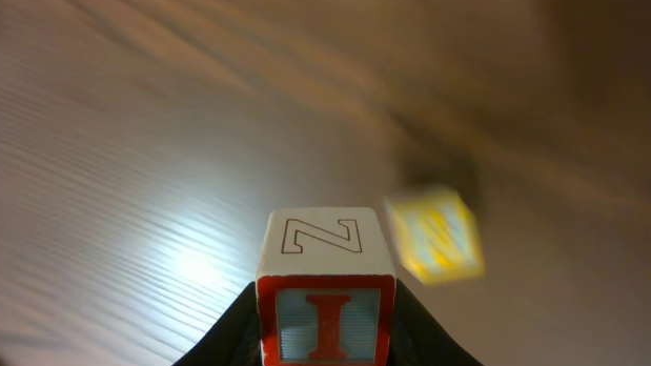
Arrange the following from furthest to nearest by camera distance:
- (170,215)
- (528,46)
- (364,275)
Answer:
(170,215) → (528,46) → (364,275)

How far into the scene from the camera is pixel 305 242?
8.3 centimetres

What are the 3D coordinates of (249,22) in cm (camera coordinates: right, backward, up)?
(-3.9, -17.6, 8.3)

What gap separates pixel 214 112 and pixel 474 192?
0.472 ft

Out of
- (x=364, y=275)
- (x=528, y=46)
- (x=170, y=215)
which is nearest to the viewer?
(x=364, y=275)

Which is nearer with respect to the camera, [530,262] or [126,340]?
[530,262]

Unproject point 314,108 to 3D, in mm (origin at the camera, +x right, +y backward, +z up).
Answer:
(-6, -178, 39)

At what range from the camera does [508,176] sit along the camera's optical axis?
0.573 feet

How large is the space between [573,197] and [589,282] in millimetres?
46

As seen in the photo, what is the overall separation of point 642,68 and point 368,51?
131 millimetres

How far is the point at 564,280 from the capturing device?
0.18 metres

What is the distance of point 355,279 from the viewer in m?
0.07

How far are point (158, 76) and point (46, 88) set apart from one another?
67 mm

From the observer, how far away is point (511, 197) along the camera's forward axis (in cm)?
17.6

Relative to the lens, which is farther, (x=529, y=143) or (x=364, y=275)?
(x=529, y=143)

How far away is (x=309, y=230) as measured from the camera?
0.288 ft

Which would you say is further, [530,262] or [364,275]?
[530,262]

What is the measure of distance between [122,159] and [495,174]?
0.20 metres

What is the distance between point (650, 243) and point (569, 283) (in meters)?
0.04

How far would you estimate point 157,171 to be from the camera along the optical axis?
188 mm

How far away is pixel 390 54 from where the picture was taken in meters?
0.17

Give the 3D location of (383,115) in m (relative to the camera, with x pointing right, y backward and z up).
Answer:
(0.030, -0.176, 0.035)

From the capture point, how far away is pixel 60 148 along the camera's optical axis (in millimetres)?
191
